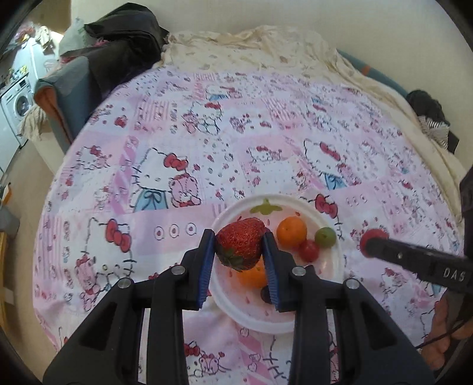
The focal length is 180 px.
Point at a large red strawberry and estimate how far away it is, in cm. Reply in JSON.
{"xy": [240, 241], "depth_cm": 11.3}
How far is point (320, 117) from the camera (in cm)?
45.6
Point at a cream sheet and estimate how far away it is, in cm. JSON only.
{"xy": [251, 44], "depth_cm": 93.9}
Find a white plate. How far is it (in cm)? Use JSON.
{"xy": [331, 264], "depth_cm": 22.7}
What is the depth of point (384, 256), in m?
0.108
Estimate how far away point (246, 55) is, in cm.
83.5
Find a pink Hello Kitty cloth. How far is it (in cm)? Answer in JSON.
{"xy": [207, 142], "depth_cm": 33.9}
